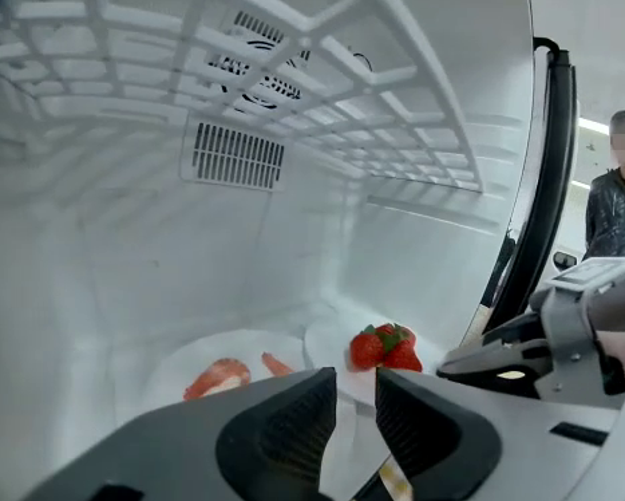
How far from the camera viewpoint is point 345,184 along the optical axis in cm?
28.1

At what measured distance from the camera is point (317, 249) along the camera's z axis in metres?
0.288

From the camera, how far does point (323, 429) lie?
0.086m

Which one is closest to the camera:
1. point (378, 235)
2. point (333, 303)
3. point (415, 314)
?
point (415, 314)

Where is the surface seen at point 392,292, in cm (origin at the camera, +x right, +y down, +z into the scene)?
(11.0, 5.8, 26.0)

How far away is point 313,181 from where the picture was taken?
25.2cm

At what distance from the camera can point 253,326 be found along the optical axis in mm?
226

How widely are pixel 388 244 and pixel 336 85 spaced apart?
8.53 inches

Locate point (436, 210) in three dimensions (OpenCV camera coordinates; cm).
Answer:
(14.6, -5.0, 21.0)

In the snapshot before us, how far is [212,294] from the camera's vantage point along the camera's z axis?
0.212m

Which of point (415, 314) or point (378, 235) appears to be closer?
point (415, 314)

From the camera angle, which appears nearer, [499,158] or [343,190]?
[499,158]

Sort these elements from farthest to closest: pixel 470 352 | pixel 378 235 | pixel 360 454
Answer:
pixel 378 235, pixel 470 352, pixel 360 454

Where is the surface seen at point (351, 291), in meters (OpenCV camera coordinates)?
(0.061, 0.065, 0.313)

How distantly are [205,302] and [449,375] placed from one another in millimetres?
256

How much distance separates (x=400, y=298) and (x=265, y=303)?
0.589 feet

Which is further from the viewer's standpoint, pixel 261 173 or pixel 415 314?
pixel 415 314

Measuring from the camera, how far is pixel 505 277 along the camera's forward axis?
0.536 feet

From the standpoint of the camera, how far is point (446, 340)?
202 millimetres

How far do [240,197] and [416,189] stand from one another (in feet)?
0.673

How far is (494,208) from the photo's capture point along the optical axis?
160mm

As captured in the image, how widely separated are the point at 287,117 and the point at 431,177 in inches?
6.36

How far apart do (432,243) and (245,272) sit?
0.733 ft
